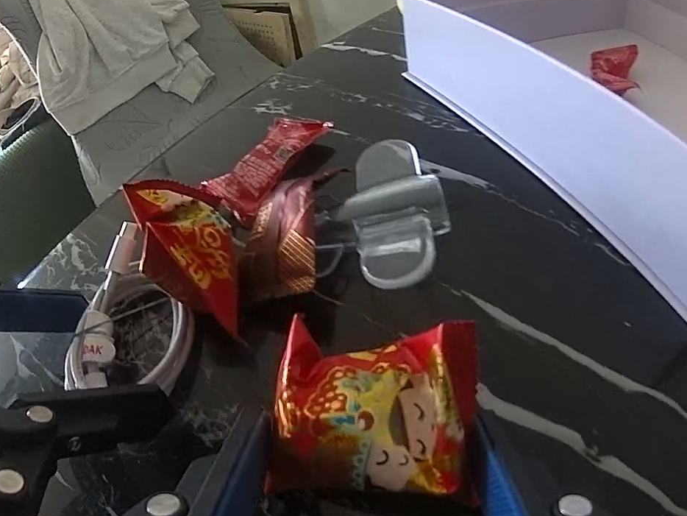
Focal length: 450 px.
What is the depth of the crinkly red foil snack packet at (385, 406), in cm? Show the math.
Real size ≈ 5.0 cm
Edges: (274, 401), (475, 411)
Size in the image = sqrt((475 - 274)^2 + (411 - 401)^2) = 201 px
Distance = focal length * real size / size in the image = 450 * 5.0 / 201 = 11.2 cm
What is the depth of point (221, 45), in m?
0.744
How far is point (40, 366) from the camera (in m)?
0.162
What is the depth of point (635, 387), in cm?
12.5
